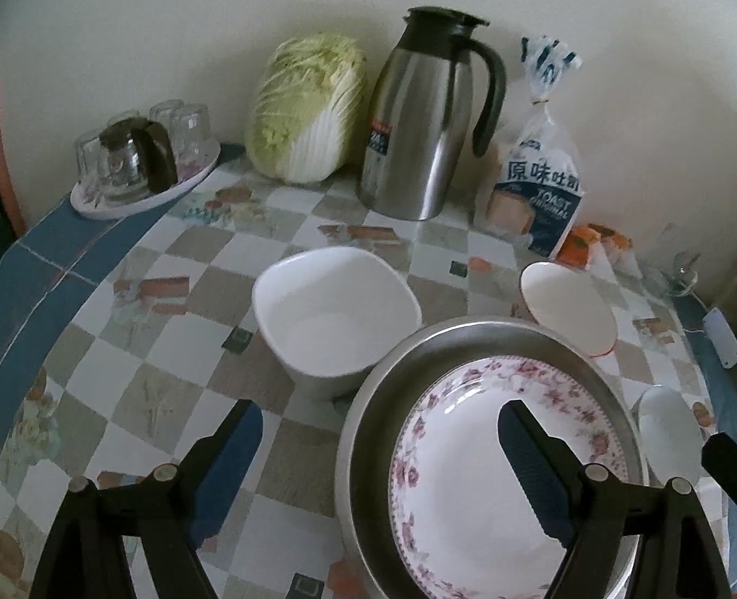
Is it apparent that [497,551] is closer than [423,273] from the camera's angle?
Yes

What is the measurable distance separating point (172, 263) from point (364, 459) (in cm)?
28.6

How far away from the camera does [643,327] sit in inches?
14.19

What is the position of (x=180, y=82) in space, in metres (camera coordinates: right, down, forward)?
(-0.347, -0.400, 0.449)

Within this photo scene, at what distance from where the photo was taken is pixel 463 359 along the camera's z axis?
0.695ft

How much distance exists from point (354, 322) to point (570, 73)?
0.458 metres

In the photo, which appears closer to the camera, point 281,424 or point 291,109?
point 281,424

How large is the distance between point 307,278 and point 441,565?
22.5 cm

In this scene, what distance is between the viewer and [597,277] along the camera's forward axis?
41.7 cm

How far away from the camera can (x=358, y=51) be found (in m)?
0.330

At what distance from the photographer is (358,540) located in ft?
0.418

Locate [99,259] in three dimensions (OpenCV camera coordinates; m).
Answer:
(-0.320, -0.052, 0.303)

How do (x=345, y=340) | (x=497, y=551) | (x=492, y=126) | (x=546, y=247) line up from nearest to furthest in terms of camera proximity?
1. (x=497, y=551)
2. (x=345, y=340)
3. (x=492, y=126)
4. (x=546, y=247)

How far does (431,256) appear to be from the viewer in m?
0.377

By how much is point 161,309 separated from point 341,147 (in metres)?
0.292

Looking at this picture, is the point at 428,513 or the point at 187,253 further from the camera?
the point at 187,253

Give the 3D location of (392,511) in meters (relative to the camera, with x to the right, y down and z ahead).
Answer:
(0.011, 0.103, 0.141)

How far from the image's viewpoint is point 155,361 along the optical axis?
9.35 inches

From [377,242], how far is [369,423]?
25.0cm

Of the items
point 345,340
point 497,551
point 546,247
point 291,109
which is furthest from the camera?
point 546,247

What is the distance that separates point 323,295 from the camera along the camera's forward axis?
284mm

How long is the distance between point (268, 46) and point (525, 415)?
1.870 feet

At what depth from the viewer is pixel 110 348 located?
0.769 ft
